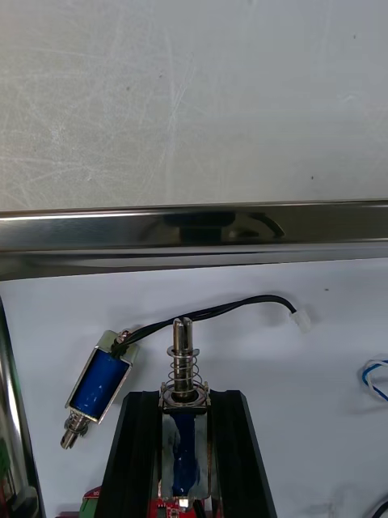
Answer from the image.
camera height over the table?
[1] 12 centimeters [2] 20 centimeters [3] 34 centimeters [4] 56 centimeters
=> [1] 12 centimeters
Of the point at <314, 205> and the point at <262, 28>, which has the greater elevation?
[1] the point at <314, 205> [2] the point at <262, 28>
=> [1] the point at <314, 205>
